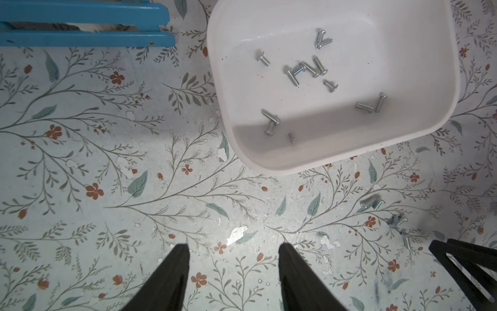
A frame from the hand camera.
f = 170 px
**Question:** What's the left-right separation from the fingertips to the small silver screw at pixel (361, 106)? Report lengths in inches. Format: JSON Count right as positive.
**Answer:** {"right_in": 6.5}

**Question:** Still short of the small silver screw at pixel (361, 106) after the jaws advance 5.3 inches straight ahead? Format: JSON
**Answer:** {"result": true}

**Question:** Give the up/down error between the gripper's forward axis and the small silver screw at pixel (361, 106), measured in the wrist camera view. Report lengths in inches. Format: JSON Use signs: + is down.
**Answer:** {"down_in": -1.5}

